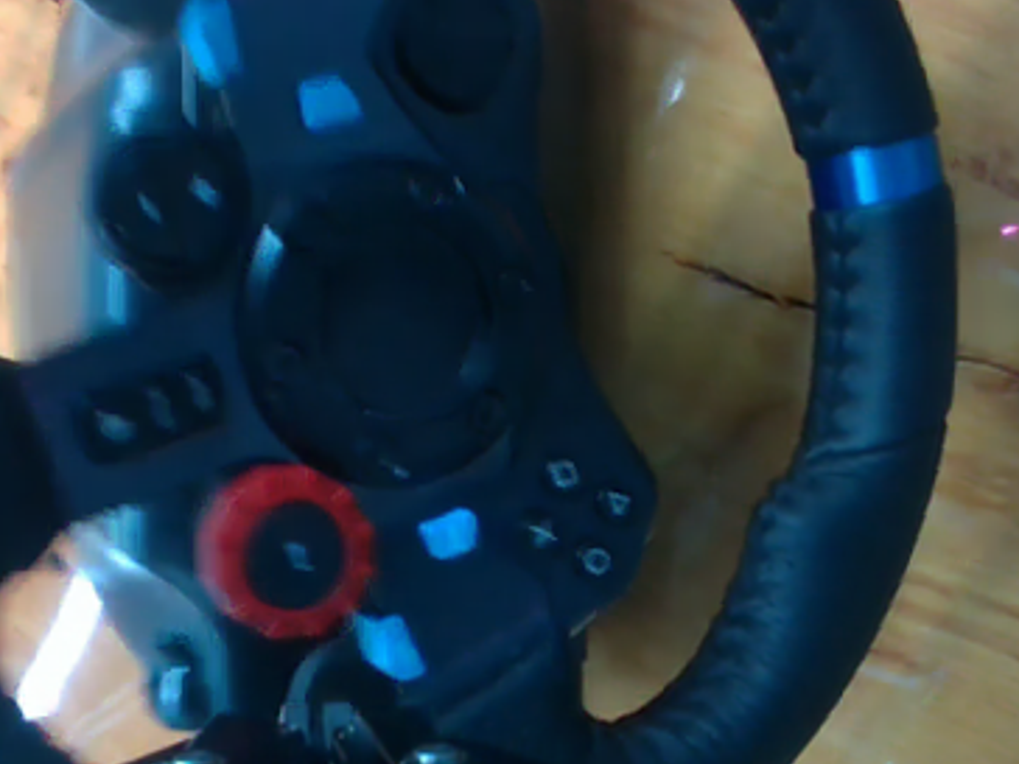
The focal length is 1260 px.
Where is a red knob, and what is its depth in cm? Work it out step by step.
Location: (286, 541)
Edge pixels: (209, 513), (361, 589)
Size in pixels = √((361 − 209)² + (589 − 513)²) = 170 px
Real size ≈ 3.6 cm
Depth = focal length × real size ÷ size in pixels = 1260 × 3.6 ÷ 170 = 26.7 cm
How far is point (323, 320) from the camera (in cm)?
26.2
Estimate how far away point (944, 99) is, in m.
0.361
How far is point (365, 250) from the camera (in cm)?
26.5
